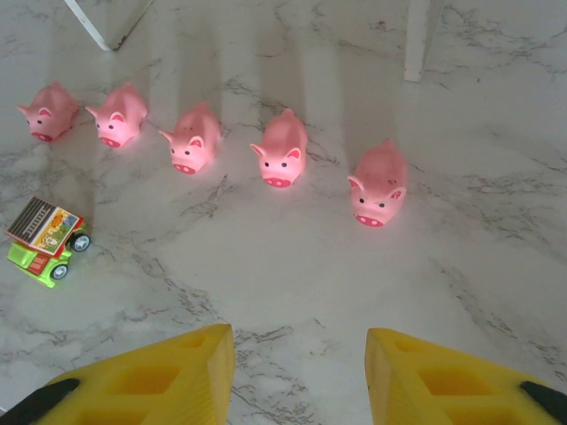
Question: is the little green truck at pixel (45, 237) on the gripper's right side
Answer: No.

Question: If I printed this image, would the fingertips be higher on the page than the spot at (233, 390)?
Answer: Yes.

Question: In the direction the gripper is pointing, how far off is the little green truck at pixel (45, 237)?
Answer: Looks like 12.6 centimeters.

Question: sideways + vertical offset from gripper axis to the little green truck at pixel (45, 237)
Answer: It's 16.0 centimeters to the left and 4.2 centimeters down.

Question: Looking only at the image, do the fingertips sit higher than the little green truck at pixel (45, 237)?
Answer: No.

